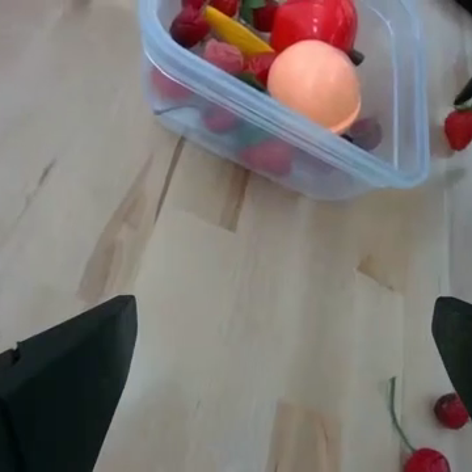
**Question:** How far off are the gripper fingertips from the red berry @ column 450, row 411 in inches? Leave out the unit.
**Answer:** 8.1

